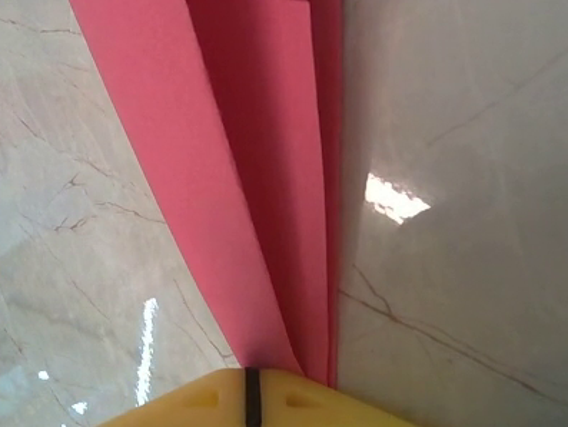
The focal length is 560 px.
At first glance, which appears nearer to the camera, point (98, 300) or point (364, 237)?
point (364, 237)

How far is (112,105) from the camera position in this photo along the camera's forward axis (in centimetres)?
9.9

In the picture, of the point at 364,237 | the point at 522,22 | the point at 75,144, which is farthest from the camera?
the point at 75,144

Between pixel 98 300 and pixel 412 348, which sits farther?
pixel 98 300

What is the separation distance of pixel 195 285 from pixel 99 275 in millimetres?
35

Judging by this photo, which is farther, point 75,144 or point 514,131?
point 75,144

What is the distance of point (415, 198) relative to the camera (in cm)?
6.5

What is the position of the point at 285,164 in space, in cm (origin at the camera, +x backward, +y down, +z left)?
(-7.5, -0.7, 0.0)

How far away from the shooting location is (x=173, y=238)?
100 mm

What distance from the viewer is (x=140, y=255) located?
0.357 feet

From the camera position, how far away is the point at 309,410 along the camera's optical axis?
0.077m

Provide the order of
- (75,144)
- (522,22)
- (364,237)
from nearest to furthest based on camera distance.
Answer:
(522,22)
(364,237)
(75,144)

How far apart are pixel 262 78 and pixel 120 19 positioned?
31 millimetres

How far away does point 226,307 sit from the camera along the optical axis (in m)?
0.093

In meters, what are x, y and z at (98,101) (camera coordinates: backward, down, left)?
(-0.101, -0.021, 0.034)

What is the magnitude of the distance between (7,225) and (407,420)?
0.122 metres

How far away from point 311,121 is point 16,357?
16.0cm

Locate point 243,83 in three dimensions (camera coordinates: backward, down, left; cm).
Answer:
(-7.5, -1.7, 0.5)

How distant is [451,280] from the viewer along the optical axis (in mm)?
66

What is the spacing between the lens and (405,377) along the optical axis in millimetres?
75

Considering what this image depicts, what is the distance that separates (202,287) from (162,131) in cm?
2.7

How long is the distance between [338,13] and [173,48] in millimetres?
30

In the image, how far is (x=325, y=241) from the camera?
0.244 feet
